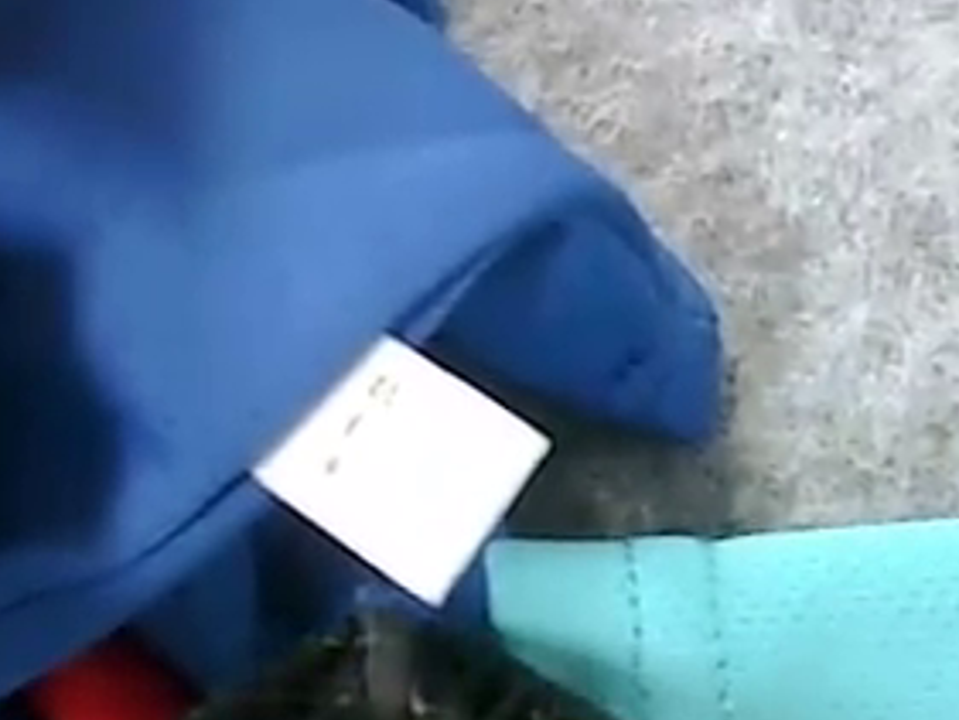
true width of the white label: 1.5 centimeters.
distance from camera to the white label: 10.8 centimeters.
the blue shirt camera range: 11.4 centimeters.
